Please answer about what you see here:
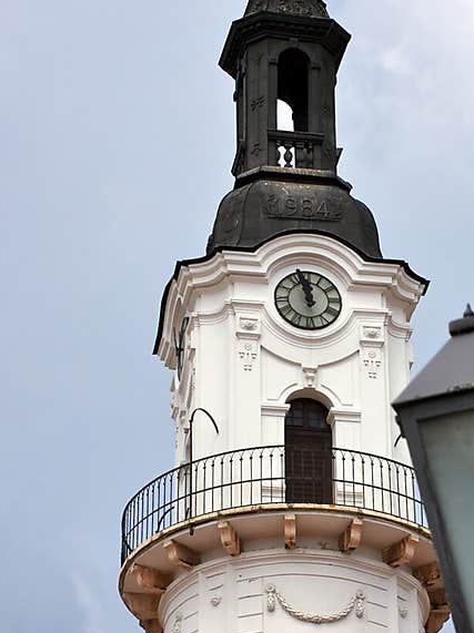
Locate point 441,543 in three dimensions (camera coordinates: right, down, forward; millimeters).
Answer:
(645, 719, 6630)

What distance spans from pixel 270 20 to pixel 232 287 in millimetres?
7944

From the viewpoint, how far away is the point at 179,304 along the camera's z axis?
43870 millimetres

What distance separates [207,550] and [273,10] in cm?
1413

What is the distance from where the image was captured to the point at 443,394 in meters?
6.70

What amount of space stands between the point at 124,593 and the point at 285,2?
15067mm

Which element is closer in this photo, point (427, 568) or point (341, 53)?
point (427, 568)

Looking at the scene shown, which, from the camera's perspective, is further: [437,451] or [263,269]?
[263,269]

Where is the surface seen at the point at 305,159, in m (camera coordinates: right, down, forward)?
(1.50, -3.43, 45.92)

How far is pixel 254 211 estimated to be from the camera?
43.9 metres

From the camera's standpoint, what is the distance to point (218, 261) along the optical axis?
42.8m

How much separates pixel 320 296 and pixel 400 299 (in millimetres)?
1803

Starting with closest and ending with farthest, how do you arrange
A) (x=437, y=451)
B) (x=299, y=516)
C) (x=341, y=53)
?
(x=437, y=451) < (x=299, y=516) < (x=341, y=53)

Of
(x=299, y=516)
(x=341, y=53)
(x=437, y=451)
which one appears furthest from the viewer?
(x=341, y=53)

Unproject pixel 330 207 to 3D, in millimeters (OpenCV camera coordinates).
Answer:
(1946, -2270, 44027)

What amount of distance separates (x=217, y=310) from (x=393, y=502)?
5.74 m

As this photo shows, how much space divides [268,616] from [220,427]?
4.54 metres

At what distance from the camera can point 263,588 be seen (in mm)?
38803

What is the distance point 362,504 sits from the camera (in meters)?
39.9

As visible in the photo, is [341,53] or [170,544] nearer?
[170,544]

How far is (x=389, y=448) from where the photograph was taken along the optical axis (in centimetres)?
4128

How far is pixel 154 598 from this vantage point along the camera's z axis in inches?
1626

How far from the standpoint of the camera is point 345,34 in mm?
48049
